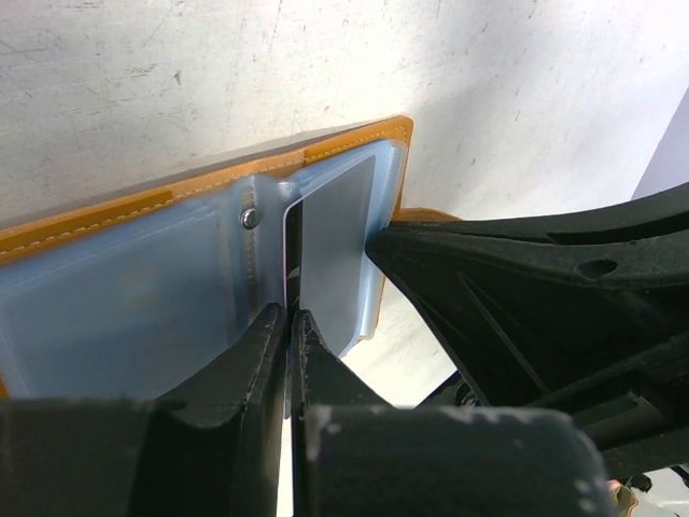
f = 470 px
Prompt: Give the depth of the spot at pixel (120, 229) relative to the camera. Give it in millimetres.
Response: 104 mm.

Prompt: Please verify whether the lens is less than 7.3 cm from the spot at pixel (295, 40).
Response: Nope.

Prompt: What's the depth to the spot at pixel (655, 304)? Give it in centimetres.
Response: 12.5 cm.

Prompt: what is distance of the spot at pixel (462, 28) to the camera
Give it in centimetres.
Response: 17.6 cm.

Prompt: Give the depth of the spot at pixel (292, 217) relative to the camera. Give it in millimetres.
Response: 140 mm.

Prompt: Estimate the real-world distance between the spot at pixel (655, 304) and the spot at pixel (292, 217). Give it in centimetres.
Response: 10.0 cm.

